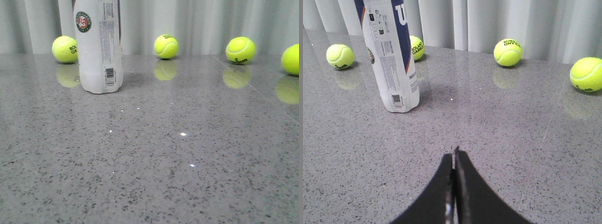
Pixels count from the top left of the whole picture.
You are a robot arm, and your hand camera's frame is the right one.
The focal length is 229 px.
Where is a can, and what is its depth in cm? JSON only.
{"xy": [391, 56], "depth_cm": 37.1}
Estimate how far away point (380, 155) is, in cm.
35.2
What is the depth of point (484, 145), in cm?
35.7
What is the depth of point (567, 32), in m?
0.570
